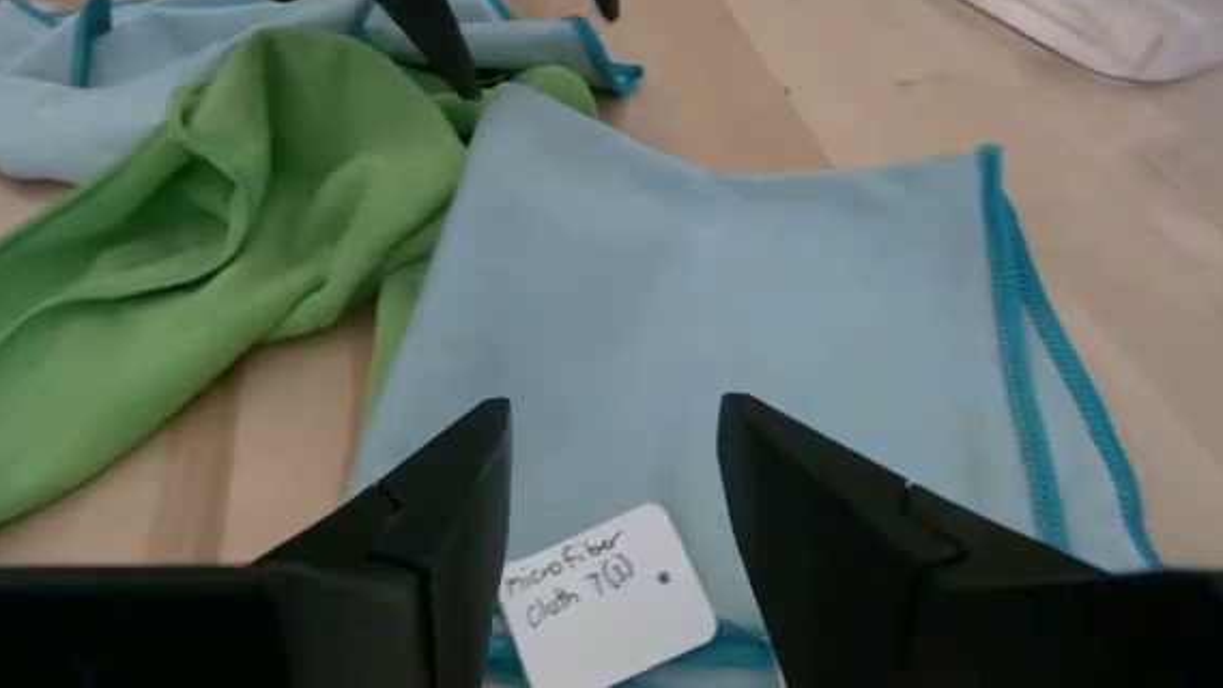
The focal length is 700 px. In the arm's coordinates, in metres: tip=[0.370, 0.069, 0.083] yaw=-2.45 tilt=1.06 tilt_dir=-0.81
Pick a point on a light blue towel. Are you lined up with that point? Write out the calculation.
Light blue towel: at (716, 302)
Spot straight below the gripper: (630, 603)
Offset right in the picture ≈ 0.037 m
Offset up in the picture ≈ 0.101 m
Picture right, in the arm's axes = (cos(yaw), sin(yaw)) = (cos(-2.45), sin(-2.45)) = (-0.770, -0.638)
Picture up, in the arm's axes = (-sin(yaw), cos(yaw)) = (0.638, -0.770)
Move = offset right * picture right + offset up * picture up = 0.037 * (-0.770, -0.638) + 0.101 * (0.638, -0.770) = (0.036, -0.101) m
New position = tip + move = (0.370, 0.069) + (0.036, -0.101) = (0.406, -0.032) m
Distance to move = sqrt(0.036^2 + (-0.101)^2) = 0.107 m
Lined up (within 0.02 m)? 0.107 >= 0.02, so no
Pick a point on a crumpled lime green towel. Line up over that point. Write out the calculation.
Crumpled lime green towel: at (222, 237)
Spot straight below the gripper: (630, 603)
Offset right in the picture ≈ -0.139 m
Offset up in the picture ≈ 0.125 m
Picture right, in the arm's axes = (cos(yaw), sin(yaw)) = (cos(-2.45), sin(-2.45)) = (-0.770, -0.638)
Picture up, in the arm's axes = (-sin(yaw), cos(yaw)) = (0.638, -0.770)
Move = offset right * picture right + offset up * picture up = -0.139 * (-0.770, -0.638) + 0.125 * (0.638, -0.770) = (0.187, -0.008) m
New position = tip + move = (0.370, 0.069) + (0.187, -0.008) = (0.557, 0.061) m
Distance to move = sqrt(0.187^2 + (-0.008)^2) = 0.187 m
Lined up to begin with (within 0.02 m)? 0.187 >= 0.02, so no
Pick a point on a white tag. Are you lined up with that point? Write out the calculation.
White tag: at (602, 585)
Spot straight below the gripper: (630, 603)
Offset right in the picture ≈ -0.007 m
Offset up in the picture ≈ 0.006 m
Picture right, in the arm's axes = (cos(yaw), sin(yaw)) = (cos(-2.45), sin(-2.45)) = (-0.770, -0.638)
Picture up, in the arm's axes = (-sin(yaw), cos(yaw)) = (0.638, -0.770)
Move = offset right * picture right + offset up * picture up = -0.007 * (-0.770, -0.638) + 0.006 * (0.638, -0.770) = (0.009, 0.000) m
New position = tip + move = (0.370, 0.069) + (0.009, 0.000) = (0.379, 0.069) m
Distance to move = sqrt(0.009^2 + 0.000^2) = 0.009 m
Lined up (within 0.02 m)? 0.009 < 0.02, so yes
